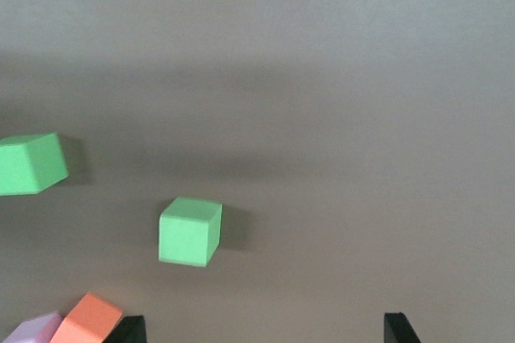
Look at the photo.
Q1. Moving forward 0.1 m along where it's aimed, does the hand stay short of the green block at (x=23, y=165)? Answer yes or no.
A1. Yes.

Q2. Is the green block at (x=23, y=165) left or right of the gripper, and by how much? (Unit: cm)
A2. left by 30

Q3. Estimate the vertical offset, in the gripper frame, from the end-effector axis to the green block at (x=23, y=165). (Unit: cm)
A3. up by 3

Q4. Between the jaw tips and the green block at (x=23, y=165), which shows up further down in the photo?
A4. The jaw tips.

